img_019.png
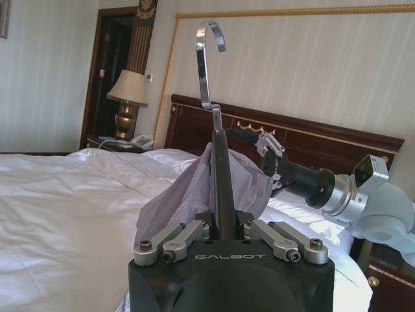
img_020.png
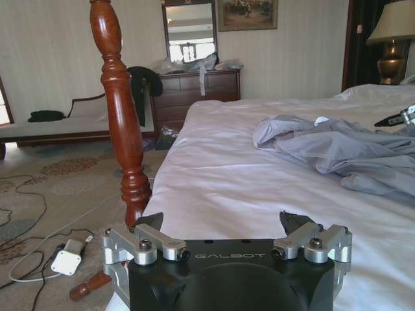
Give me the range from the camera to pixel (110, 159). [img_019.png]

approximately 1.680 meters

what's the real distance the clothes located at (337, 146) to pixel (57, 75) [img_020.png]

approximately 4.166 meters

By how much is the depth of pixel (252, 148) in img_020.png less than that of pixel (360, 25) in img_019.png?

1.067 meters

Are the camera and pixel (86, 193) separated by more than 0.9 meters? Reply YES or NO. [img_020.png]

YES

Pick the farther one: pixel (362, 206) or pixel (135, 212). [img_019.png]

pixel (135, 212)

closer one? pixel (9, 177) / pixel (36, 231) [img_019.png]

pixel (36, 231)

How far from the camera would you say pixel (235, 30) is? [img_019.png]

approximately 2.252 meters

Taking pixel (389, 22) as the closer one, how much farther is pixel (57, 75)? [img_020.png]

approximately 1.360 meters

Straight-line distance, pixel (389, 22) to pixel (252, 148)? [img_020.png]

approximately 2.546 meters

